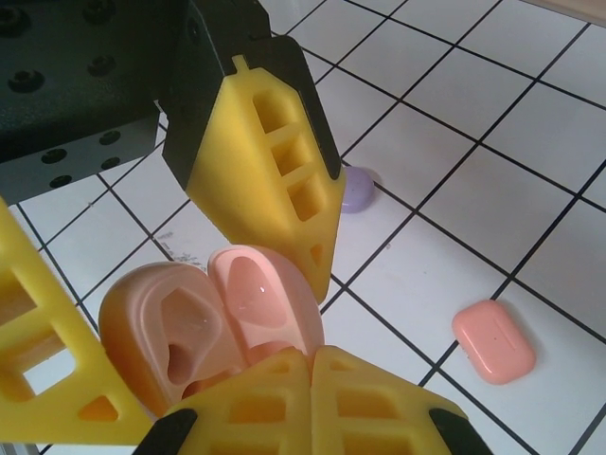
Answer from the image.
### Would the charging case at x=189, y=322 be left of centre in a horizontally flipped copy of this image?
no

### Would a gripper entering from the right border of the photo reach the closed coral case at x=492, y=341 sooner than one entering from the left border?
yes

